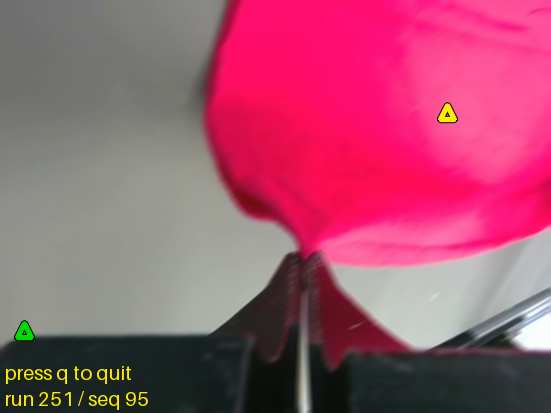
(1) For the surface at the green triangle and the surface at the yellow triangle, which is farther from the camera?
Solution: The surface at the yellow triangle.
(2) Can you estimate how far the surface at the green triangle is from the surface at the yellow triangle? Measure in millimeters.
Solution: 277 mm.
